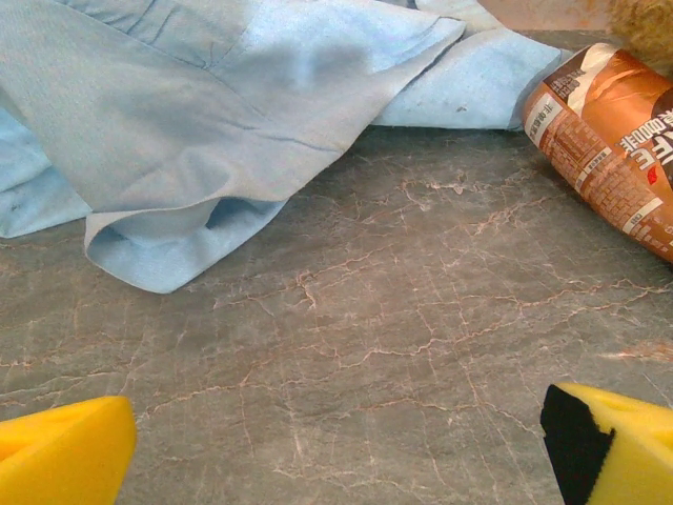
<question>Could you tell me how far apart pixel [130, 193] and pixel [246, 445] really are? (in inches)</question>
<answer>4.5in.</answer>
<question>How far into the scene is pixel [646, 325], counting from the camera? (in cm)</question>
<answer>17.9cm.</answer>
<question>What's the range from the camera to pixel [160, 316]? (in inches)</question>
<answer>8.0in.</answer>
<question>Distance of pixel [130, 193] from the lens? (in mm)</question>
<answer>174mm.</answer>
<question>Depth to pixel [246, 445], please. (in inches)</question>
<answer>6.4in.</answer>
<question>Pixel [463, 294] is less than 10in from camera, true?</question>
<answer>Yes.</answer>
